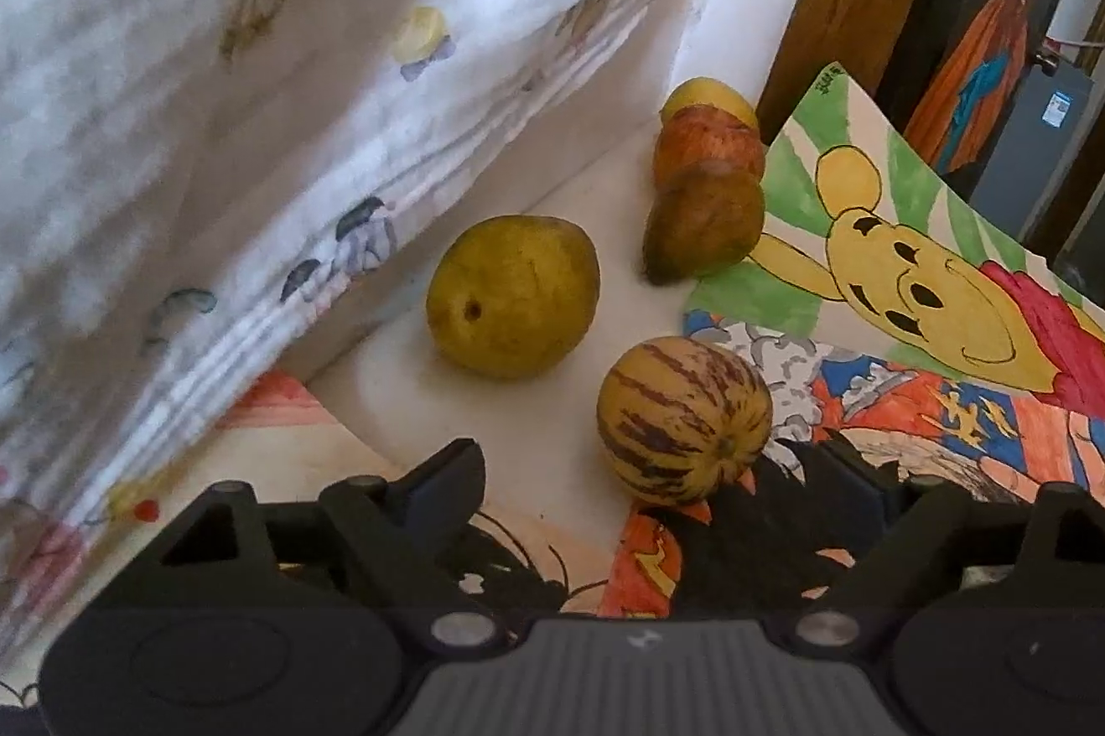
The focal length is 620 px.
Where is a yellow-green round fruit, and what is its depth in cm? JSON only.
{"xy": [512, 296], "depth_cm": 18.6}
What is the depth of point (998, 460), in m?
0.24
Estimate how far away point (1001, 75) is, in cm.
94.7
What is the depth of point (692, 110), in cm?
34.5
